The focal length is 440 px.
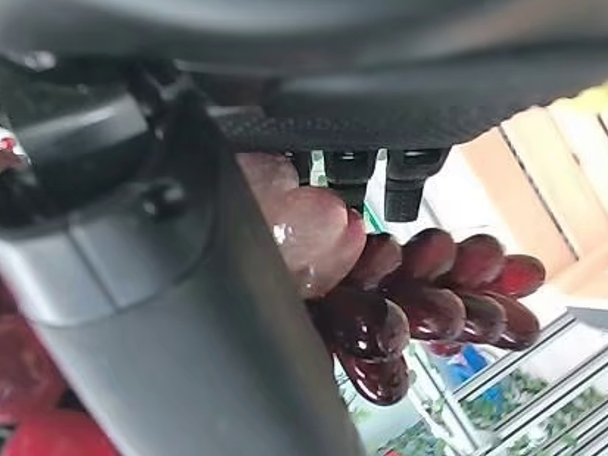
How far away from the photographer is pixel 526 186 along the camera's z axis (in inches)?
22.80

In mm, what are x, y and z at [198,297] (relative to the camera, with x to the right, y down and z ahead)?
(-15, 10, 60)

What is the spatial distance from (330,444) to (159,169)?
0.06 m

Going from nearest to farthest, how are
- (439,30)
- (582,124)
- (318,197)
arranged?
1. (439,30)
2. (318,197)
3. (582,124)

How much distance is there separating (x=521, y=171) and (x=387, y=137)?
1.861 feet

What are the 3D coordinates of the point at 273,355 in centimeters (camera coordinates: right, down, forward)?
(-0.5, 2.0, 6.9)

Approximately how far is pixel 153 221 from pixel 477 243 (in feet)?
0.44

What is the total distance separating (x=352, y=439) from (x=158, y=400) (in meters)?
0.04

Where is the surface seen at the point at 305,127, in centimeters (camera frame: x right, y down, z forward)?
(0.0, -1.6, 7.5)

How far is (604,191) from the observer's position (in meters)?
0.55

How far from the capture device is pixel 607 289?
1.757 feet

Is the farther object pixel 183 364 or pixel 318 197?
pixel 318 197

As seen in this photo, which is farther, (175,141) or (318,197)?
(318,197)

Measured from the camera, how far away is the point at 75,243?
0.06 meters

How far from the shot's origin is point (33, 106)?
0.181 ft

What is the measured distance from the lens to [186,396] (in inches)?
2.52

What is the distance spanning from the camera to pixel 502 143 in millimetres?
582

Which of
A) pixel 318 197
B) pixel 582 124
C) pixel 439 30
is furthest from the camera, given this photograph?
pixel 582 124

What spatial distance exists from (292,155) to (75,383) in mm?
81

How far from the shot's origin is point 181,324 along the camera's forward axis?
60 millimetres

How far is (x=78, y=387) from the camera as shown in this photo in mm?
67

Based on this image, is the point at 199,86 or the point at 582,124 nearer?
the point at 199,86
